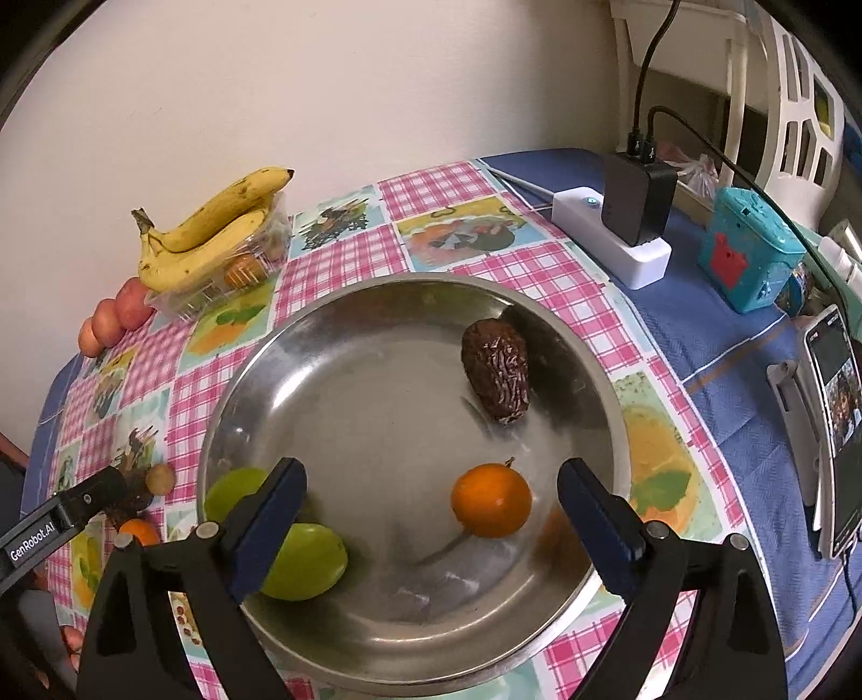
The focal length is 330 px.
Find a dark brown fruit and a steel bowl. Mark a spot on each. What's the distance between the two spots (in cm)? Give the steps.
Dark brown fruit: pixel (492, 346), depth ~ 16.8 cm
Steel bowl: pixel (360, 390), depth ~ 21.0 cm
Gap across the image ~ 8.1 cm
Depth gap = 21.0 - 16.8 = 4.2 cm
Total distance = sqrt(gap across the image**2 + depth gap**2) = sqrt(8.1**2 + 4.2**2) = 9.1 cm
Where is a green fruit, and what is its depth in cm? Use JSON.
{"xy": [310, 565], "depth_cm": 12.5}
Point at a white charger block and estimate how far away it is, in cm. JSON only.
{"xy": [639, 266], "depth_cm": 20.2}
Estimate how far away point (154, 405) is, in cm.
24.5
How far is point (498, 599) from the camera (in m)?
0.127
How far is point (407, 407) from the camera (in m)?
0.198
